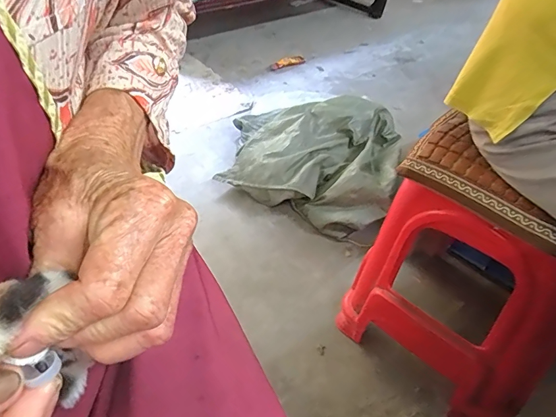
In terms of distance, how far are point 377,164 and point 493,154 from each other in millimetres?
778

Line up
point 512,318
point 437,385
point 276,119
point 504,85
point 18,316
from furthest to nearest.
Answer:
1. point 276,119
2. point 437,385
3. point 512,318
4. point 504,85
5. point 18,316

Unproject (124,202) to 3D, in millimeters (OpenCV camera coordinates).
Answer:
(-64, -2, 163)

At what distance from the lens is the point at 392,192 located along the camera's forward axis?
1.227m

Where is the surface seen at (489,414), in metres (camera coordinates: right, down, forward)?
(0.401, 0.397, 0.802)

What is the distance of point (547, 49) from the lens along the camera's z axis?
47.6 centimetres

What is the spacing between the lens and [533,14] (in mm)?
606

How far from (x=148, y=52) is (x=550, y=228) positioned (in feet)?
1.735

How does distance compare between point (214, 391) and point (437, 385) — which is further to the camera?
point (437, 385)

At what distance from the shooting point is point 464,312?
111.3 cm

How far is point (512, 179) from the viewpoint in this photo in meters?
0.574

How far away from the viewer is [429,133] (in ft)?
2.223

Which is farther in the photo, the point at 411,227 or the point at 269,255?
the point at 269,255

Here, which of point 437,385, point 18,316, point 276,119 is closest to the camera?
point 18,316

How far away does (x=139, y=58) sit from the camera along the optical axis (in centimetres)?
27.0

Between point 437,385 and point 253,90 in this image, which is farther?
point 253,90

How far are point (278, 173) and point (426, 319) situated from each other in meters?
0.631

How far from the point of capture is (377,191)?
123.8cm

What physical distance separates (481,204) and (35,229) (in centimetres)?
57.7

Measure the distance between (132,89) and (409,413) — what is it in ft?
2.815

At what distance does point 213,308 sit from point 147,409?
8.9 cm

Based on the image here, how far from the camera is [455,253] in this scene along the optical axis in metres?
1.189

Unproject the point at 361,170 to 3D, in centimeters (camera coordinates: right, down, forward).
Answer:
(25.5, -11.6, 128.9)
